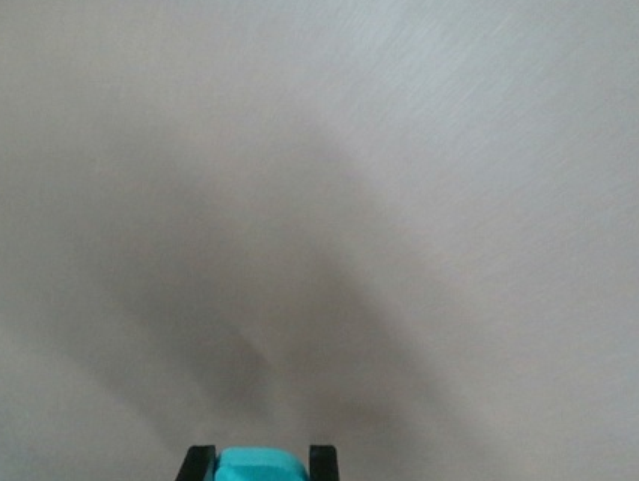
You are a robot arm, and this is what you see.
<question>Need depth of the point at (118, 155) from the camera.</question>
<answer>From where the picture was taken, the point at (118, 155) is about 16.3 centimeters away.</answer>
<question>Guess how far the point at (300, 430) is from the lens.</question>
<answer>Along the camera's viewing axis, the point at (300, 430) is 18.0 centimeters out.</answer>
<question>Using depth, how far is the point at (551, 327) from the point at (111, 352)?</question>
<answer>The distance of the point at (551, 327) from the point at (111, 352) is about 13.3 centimeters.</answer>
<question>In this picture, how far from the camera is the point at (353, 417)?</question>
<answer>Seen from the camera, the point at (353, 417) lies at a depth of 17.9 centimeters.</answer>
<question>Need depth of the point at (27, 399) from the camera.</question>
<answer>The point at (27, 399) sits 17.8 centimeters from the camera.</answer>
<question>What depth does the camera see the point at (124, 415) at?</question>
<answer>The distance from the camera to the point at (124, 415) is 17.9 centimeters.</answer>
<question>The point at (551, 327) is less than 8.4 centimeters from camera, true?</question>
<answer>No.</answer>
<question>How far is the point at (111, 352) from me, looking through this camera?</question>
<answer>The estimated depth of the point at (111, 352) from the camera is 17.5 centimeters.</answer>
